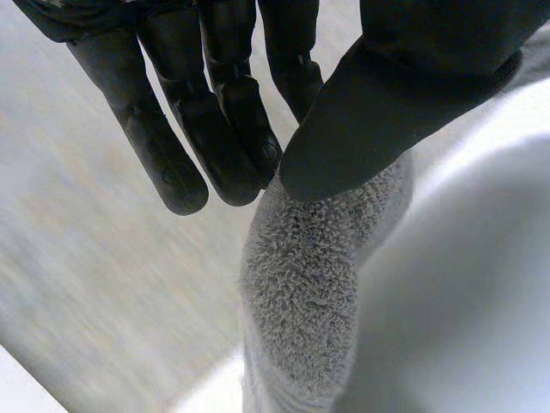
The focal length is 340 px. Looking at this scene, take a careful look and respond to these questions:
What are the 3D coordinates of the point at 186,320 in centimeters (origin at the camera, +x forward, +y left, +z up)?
(59.7, 15.9, -19.7)

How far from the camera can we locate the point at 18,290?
1.793 ft

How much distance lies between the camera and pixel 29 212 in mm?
551

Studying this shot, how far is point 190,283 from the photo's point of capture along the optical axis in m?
0.600

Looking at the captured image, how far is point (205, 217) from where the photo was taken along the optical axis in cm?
60.8

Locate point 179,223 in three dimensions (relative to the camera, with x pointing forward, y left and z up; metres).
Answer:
(0.598, 0.171, -0.025)

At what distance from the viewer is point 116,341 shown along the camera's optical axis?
57.4 centimetres

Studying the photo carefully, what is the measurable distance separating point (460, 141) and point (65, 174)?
77.5 cm

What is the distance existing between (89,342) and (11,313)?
12.9cm

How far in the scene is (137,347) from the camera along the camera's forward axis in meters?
0.580

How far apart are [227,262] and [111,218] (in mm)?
213

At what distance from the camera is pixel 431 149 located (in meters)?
0.710

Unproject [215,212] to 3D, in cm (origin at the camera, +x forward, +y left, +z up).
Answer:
(61.2, 10.9, -0.6)

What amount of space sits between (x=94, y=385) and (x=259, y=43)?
67.7 cm

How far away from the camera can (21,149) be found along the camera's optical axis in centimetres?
55.0

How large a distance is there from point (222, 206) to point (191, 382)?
317 mm

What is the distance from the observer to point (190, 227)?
23.72 inches

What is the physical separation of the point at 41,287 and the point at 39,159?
0.212 meters
